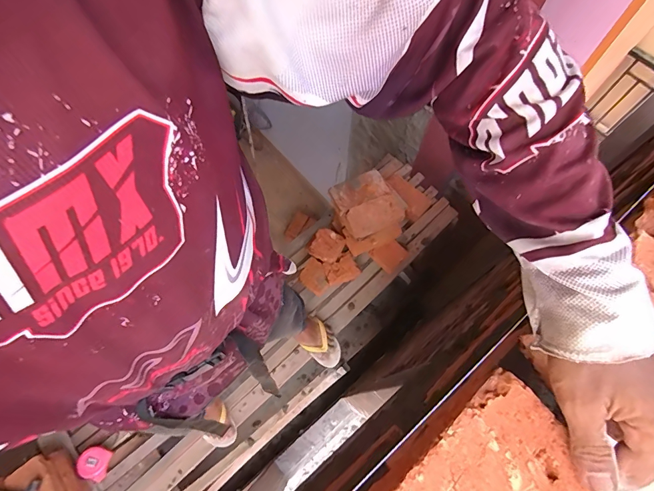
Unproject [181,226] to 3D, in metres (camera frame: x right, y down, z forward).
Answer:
(-0.091, -0.012, 0.237)

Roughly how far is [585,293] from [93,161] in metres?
0.286

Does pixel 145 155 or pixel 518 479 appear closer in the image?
pixel 145 155

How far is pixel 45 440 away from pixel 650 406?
160.7cm

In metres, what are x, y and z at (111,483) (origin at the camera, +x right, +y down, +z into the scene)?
(-0.701, 0.773, 1.232)

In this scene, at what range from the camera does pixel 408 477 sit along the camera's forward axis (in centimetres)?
25.2

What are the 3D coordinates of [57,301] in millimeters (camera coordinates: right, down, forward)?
(-141, 29, 198)

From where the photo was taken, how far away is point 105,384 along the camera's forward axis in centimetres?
31.0

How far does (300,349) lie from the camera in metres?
1.384

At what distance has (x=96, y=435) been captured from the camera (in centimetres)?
127.3

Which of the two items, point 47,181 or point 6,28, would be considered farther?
point 47,181

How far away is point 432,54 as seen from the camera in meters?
0.267

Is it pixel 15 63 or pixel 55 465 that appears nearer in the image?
pixel 15 63

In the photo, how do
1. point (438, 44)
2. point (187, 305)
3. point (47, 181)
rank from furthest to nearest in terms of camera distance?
point (187, 305) > point (438, 44) > point (47, 181)

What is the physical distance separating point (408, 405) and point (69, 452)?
1.311 meters

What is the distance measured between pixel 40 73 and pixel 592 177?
0.973 feet

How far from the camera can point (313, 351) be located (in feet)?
4.446

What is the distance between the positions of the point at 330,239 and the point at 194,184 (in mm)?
1229

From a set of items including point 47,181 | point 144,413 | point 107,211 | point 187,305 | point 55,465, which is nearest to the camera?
point 47,181

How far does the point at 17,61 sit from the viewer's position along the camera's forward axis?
0.455 feet

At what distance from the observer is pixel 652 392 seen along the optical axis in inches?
9.34

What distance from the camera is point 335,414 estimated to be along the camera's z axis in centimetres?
255.8

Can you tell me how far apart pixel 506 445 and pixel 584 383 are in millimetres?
68
